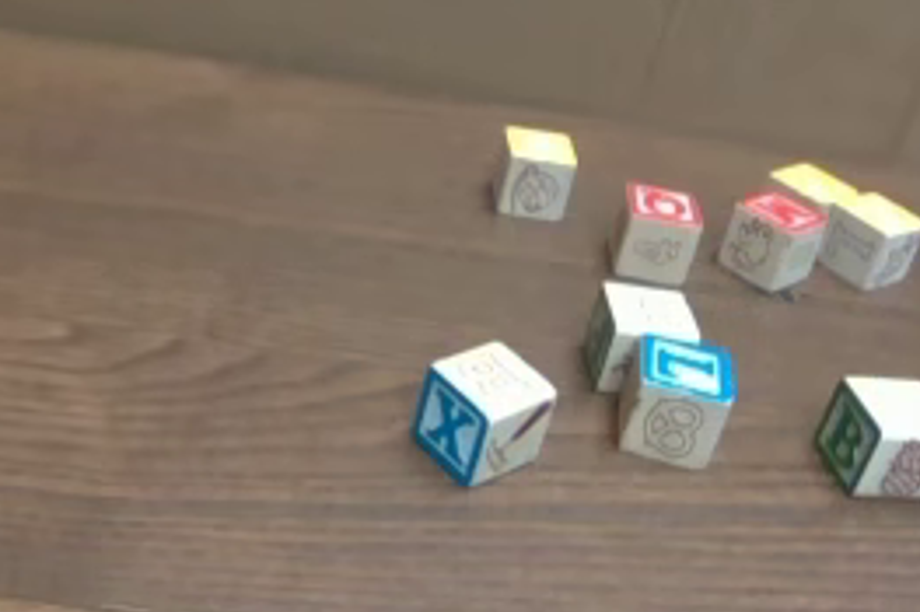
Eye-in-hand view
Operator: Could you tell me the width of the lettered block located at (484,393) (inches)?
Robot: It's about 1.7 inches across.
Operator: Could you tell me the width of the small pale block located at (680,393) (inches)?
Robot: It's about 1.3 inches across.
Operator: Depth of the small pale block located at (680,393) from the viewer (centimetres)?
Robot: Roughly 36.8 centimetres from the viewpoint.
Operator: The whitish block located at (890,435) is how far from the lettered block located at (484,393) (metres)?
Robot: My estimate is 0.135 metres.
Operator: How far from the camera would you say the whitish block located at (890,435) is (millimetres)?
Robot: 366 millimetres.
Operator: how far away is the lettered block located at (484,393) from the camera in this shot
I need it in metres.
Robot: I'd say 0.352 metres.
